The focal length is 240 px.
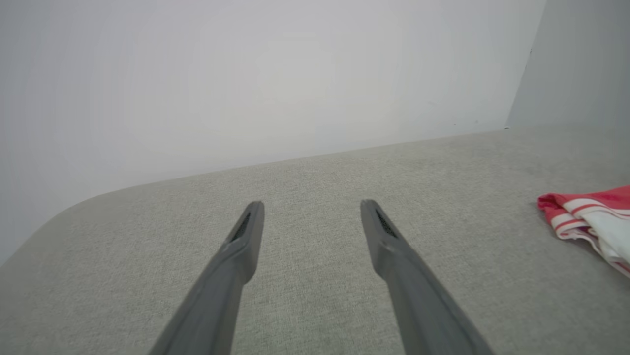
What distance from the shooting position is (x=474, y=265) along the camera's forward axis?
0.20m

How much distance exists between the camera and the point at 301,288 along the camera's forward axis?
7.80 inches

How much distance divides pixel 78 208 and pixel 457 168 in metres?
0.58

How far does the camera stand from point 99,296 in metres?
0.21

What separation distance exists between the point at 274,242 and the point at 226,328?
18.5 cm

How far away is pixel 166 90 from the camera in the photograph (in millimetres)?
469

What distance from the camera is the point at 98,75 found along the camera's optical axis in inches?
16.88

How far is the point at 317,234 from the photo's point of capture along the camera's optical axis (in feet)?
0.81

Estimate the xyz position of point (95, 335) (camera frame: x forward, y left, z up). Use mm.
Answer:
(182, 173, -133)

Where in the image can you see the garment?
(590,216)

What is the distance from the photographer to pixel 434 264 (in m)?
0.20

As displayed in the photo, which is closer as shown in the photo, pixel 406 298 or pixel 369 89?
pixel 406 298

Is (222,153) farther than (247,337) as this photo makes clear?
Yes

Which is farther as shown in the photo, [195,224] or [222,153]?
[222,153]

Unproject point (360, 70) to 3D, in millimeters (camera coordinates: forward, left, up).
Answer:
(535, -102, 215)

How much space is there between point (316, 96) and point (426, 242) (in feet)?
1.32

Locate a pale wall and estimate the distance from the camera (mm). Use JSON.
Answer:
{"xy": [246, 73], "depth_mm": 487}

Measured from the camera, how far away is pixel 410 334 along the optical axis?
0.201ft

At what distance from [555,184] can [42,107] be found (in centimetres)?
82.6
